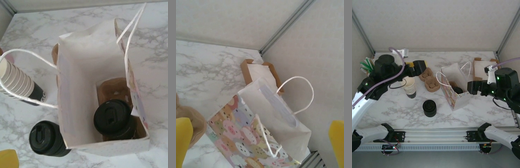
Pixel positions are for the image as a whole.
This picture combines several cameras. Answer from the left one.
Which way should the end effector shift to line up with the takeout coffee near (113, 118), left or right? Right!
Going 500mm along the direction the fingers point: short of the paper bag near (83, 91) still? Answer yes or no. No.
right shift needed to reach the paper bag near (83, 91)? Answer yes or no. No.
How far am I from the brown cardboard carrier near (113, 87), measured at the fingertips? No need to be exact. The brown cardboard carrier near (113, 87) is 412mm away.
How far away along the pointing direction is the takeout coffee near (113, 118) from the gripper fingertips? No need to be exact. Around 217mm to go.
